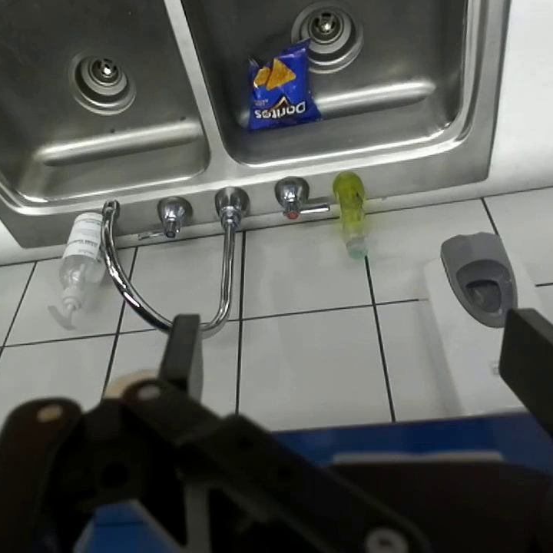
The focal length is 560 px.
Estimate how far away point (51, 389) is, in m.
0.85
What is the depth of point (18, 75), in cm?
90.3
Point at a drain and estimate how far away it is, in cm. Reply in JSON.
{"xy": [103, 83], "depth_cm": 91.2}
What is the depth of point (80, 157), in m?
0.99
